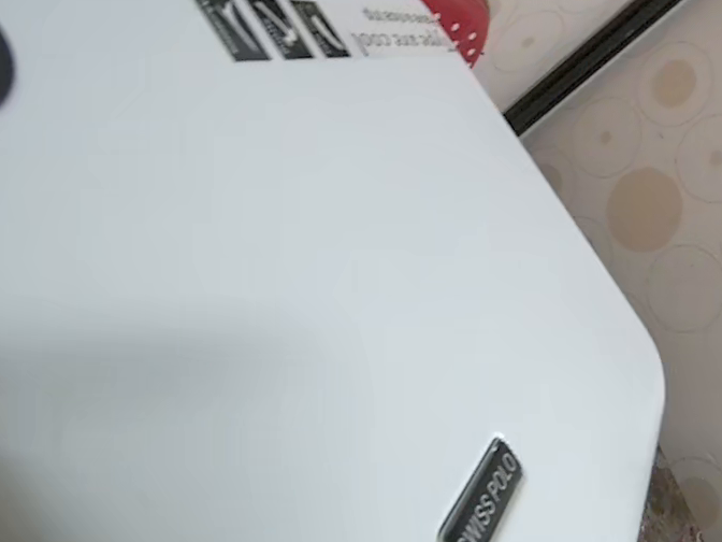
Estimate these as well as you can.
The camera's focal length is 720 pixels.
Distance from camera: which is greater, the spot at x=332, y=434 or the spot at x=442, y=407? spot at x=442, y=407
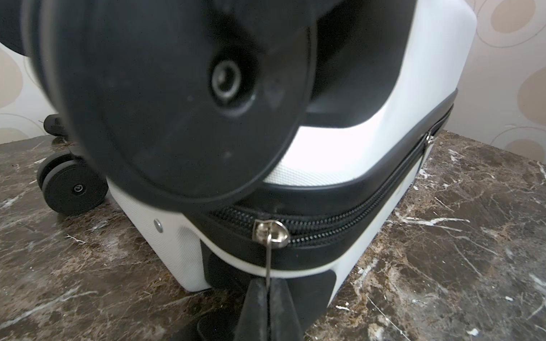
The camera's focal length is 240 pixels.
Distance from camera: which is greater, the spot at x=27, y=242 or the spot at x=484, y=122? spot at x=484, y=122
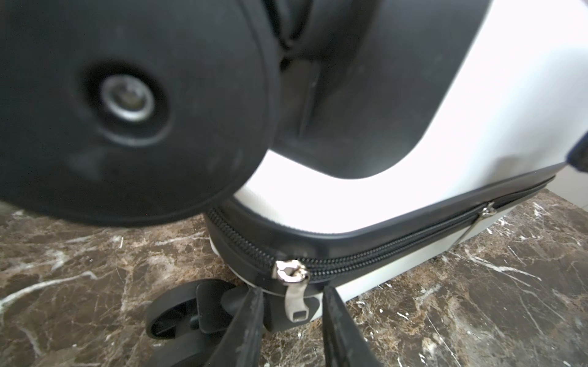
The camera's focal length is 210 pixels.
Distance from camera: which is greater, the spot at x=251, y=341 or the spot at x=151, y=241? spot at x=151, y=241
